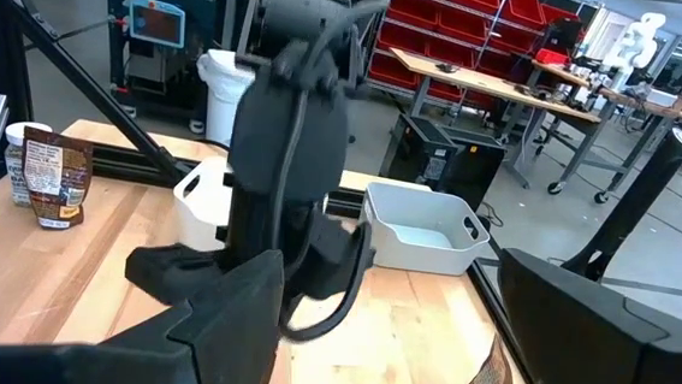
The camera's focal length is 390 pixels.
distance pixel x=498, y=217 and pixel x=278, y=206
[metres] roughly 2.98 meters
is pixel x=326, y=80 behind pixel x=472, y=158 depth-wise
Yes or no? No.
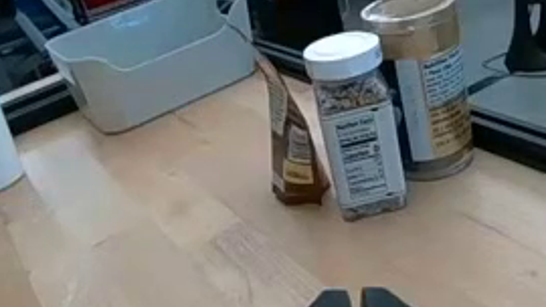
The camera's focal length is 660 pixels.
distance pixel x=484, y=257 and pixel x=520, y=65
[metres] roughly 2.47 meters
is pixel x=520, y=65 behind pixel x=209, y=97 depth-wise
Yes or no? Yes.
